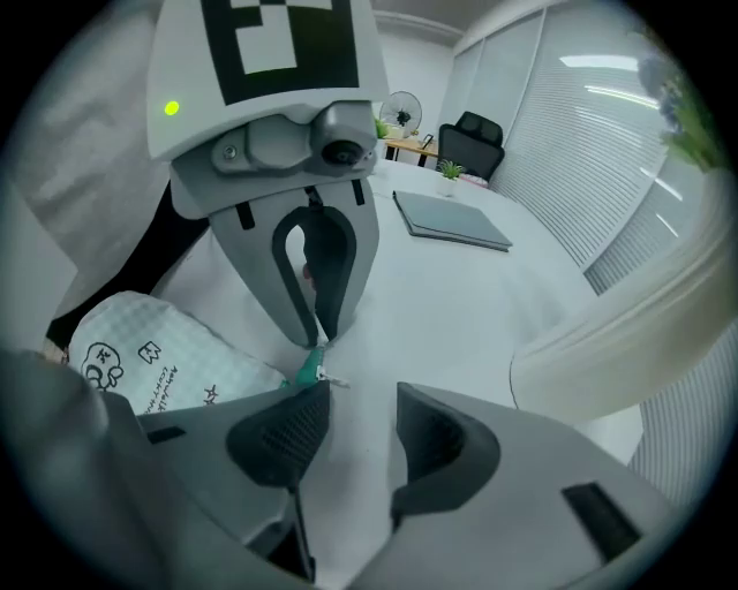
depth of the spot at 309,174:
9.3 cm
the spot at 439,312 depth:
16.9 cm
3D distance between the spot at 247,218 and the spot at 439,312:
17.9 cm
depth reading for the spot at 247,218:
8.6 cm
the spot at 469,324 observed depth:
16.6 cm
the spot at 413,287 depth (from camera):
18.5 cm
